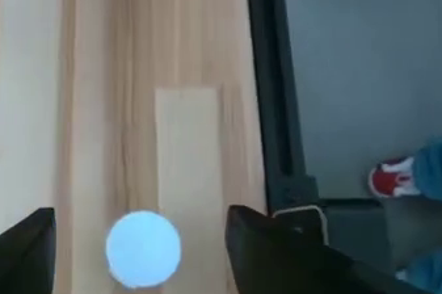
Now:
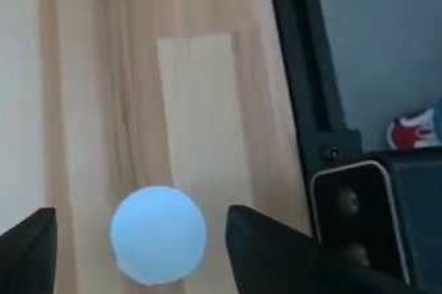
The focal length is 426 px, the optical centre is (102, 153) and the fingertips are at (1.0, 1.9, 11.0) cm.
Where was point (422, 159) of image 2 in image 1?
[351, 208]
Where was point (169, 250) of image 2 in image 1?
[151, 262]
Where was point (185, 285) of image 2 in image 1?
out of view
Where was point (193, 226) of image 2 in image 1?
[171, 246]
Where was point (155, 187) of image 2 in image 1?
[144, 211]
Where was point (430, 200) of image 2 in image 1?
[354, 241]
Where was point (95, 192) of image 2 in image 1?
[93, 210]
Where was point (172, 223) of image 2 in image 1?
[156, 242]
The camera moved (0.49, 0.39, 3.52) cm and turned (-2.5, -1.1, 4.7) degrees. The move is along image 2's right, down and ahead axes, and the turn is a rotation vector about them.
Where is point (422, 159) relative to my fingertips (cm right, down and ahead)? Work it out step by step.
Same point in image 1: (351, 208)
Lens distortion: small
Corrected for the turn = (351, 208) rotated by (2.5, 1.1, -4.7) degrees = (364, 169)
Parallax in x = 364 − 422 = -58 px
Pixels from centre = 364 − 102 = 262 px
Depth = (focal length × move right − pixels from centre × move ahead) ÷ parallax = (426 × 0.49 − 262 × 3.52) ÷ (-58) = (208.74 − 922.24) ÷ (-58) = -713.5 ÷ (-58) = 12.3 cm
Right of the camera ≈ 9.4 cm
Down from the camera ≈ 0.2 cm
From the fingertips = (right, down, depth) − fingertips = (9.4, 0.2, 12.3) − (1.0, 1.9, 11.0) = (8.4, -1.7, 1.3) cm
Between the fingers? no
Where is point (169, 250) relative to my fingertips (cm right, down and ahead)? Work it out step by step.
Same point in image 1: (151, 262)
Lens distortion: small
Corrected for the turn = (151, 262) rotated by (2.5, 1.1, -4.7) degrees = (167, 238)
Parallax in y = 238 − 250 = -12 px
Pixels from centre = 238 − 153 = 85 px
Depth = (focal length × move down − pixels from centre × move ahead) ÷ parallax = (426 × 0.39 − 85 × 3.52) ÷ (-12) = (166.14 − 299.2) ÷ (-12) = -133.06 ÷ (-12) = 11.1 cm
Right of the camera = (x − centre x) × depth ÷ focal length = (169 − 102) × 11.1 ÷ 426 = 1.7 cm
Down from the camera = (y − centre y) × depth ÷ focal length = (250 − 153) × 11.1 ÷ 426 = 2.5 cm
From the fingertips = (right, down, depth) − fingertips = (1.7, 2.5, 11.1) − (1.0, 1.9, 11.0) = (0.7, 0.6, 0.1) cm
Between the fingers? yes
